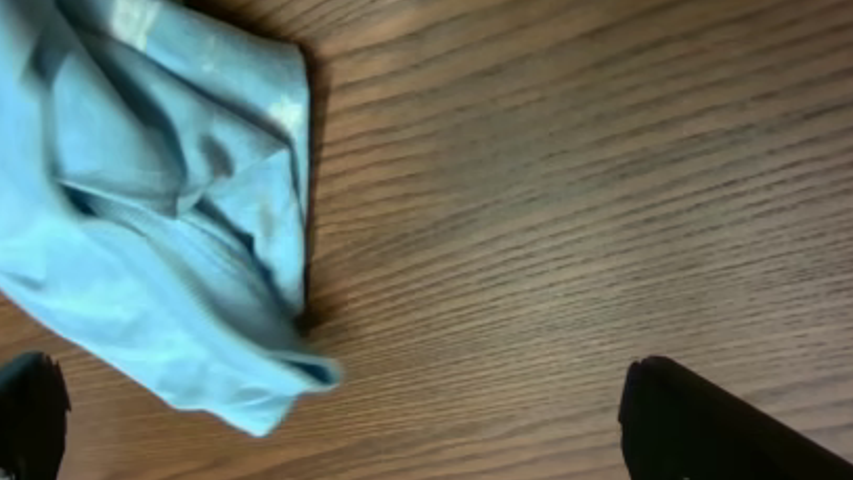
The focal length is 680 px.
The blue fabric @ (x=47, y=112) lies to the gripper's left.
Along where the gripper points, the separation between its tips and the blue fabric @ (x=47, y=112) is 4.0 inches.
